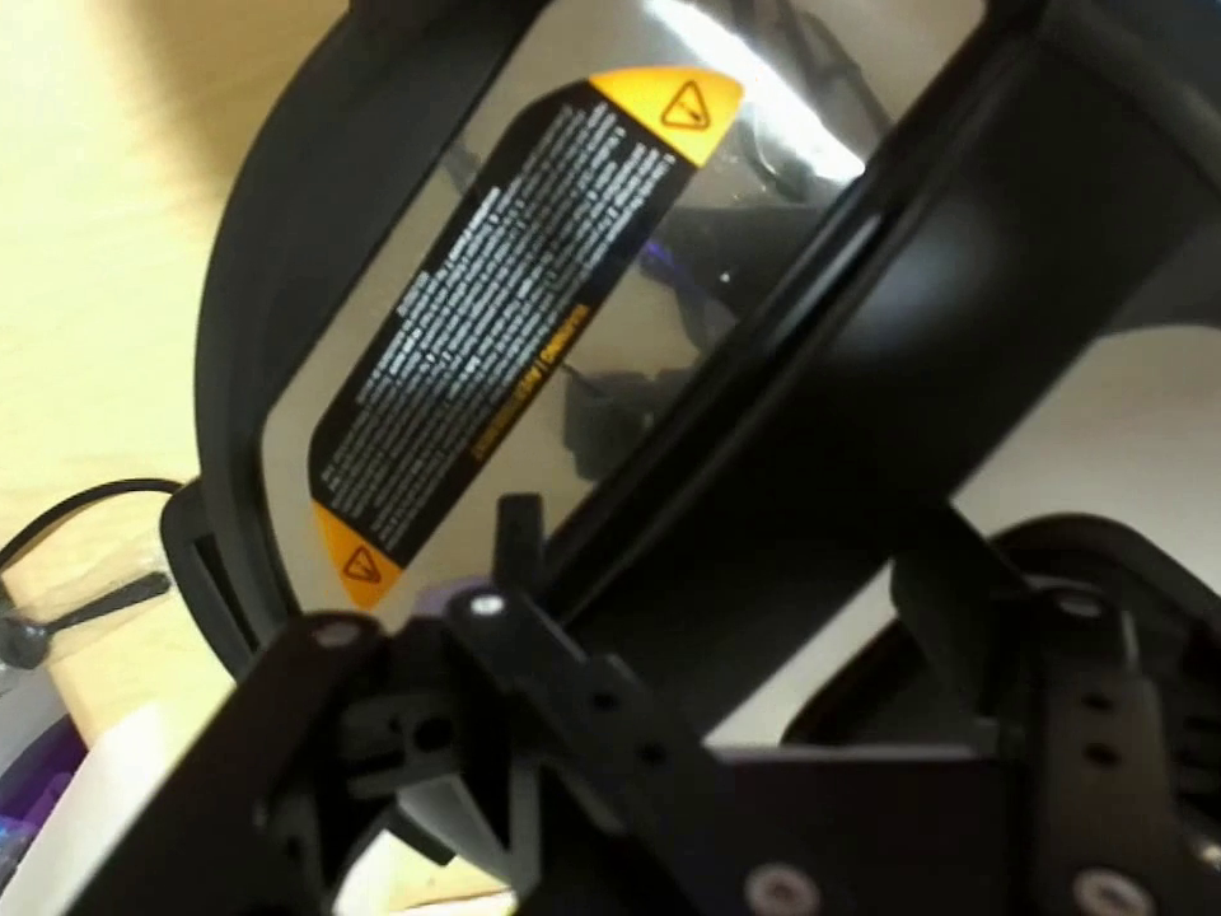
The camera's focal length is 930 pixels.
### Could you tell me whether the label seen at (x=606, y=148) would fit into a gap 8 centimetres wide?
yes

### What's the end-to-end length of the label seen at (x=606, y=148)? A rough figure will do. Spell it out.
thirteen centimetres

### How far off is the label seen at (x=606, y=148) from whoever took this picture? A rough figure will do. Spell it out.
eighteen centimetres

